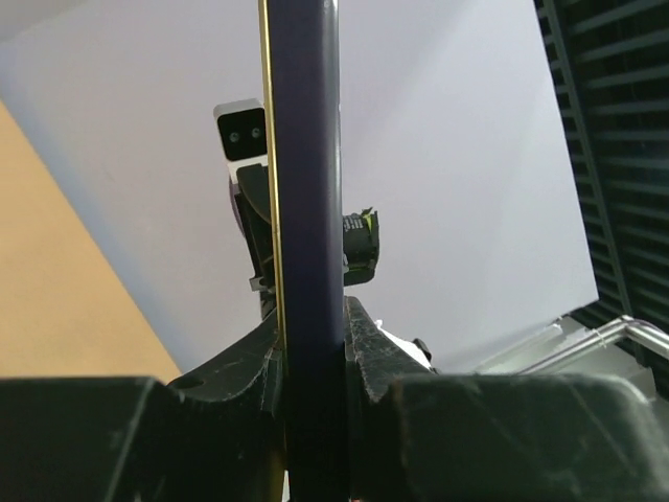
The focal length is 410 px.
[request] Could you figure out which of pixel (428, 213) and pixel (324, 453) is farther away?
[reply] Pixel (428, 213).
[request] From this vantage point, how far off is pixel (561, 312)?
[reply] Approx. 39.8 inches.
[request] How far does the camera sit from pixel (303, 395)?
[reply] Approx. 3.5 inches.
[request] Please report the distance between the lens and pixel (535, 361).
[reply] Approx. 40.5 inches.
